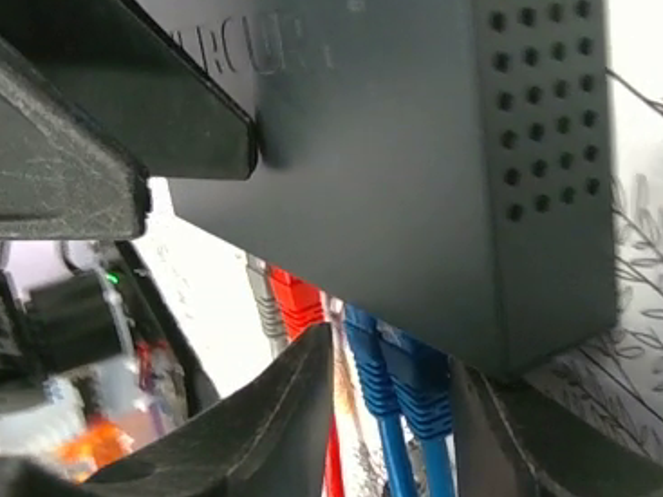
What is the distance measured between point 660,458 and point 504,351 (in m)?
0.035

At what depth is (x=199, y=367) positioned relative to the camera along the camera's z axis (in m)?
0.405

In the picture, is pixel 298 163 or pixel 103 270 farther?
pixel 103 270

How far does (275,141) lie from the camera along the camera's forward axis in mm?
146

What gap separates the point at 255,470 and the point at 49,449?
93.1 centimetres

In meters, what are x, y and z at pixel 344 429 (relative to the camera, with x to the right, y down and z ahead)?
(0.004, 0.057, 0.225)

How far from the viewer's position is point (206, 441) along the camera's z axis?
3.41 inches

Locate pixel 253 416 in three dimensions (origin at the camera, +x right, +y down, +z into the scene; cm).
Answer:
(-1.0, 2.2, 9.5)

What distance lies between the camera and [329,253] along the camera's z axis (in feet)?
0.454

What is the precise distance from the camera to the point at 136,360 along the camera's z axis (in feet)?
1.602

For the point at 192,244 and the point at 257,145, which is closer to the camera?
the point at 257,145

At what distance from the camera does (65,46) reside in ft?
0.516

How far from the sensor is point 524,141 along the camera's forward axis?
3.63 inches

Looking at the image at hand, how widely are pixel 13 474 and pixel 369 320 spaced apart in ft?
0.384

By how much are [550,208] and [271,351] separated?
0.183 meters

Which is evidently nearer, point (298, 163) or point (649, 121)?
point (649, 121)

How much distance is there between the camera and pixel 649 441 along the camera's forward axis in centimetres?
11.0

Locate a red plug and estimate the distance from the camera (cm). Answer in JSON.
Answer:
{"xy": [293, 299], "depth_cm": 19.1}
